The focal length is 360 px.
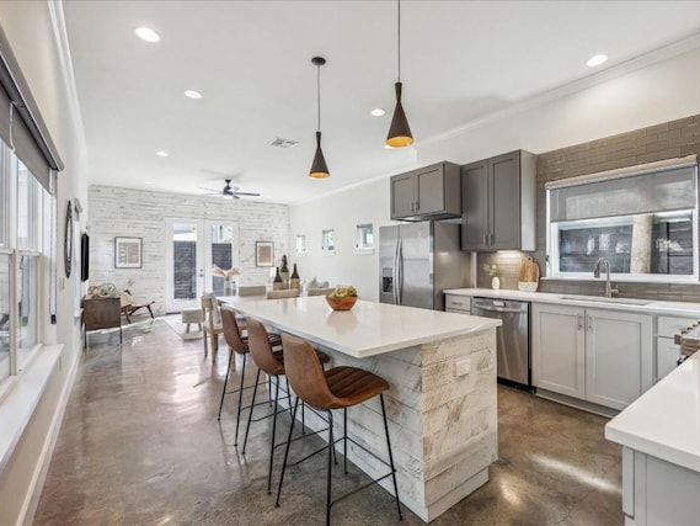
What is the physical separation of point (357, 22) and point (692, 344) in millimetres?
2770

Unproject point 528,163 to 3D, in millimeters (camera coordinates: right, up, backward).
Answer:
(1879, 1046, -3682)

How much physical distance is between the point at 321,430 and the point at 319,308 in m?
0.88

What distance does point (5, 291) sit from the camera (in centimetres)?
190

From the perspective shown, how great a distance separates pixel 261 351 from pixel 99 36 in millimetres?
2748

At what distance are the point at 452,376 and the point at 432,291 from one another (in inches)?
87.2

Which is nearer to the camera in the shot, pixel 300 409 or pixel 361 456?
pixel 361 456

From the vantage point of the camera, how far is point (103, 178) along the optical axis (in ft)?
23.9

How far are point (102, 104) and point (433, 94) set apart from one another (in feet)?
11.7

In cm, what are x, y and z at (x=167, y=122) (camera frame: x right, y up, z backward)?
(-225, 173, -449)

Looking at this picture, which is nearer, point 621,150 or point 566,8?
point 566,8

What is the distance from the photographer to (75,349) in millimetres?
4396

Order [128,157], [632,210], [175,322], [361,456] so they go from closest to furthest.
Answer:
[361,456], [632,210], [128,157], [175,322]

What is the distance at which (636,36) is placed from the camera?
2707 millimetres

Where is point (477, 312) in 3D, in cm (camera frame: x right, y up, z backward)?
(134, -51, -368)

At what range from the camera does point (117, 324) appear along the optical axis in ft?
18.3

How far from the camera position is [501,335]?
3.51 meters

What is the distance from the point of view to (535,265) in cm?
375

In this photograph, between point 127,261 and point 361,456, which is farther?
point 127,261

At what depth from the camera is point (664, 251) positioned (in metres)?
3.00

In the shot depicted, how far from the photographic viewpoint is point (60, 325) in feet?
10.1

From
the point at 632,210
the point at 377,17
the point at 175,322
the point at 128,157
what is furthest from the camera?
the point at 175,322

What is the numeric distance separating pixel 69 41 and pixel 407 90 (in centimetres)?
289
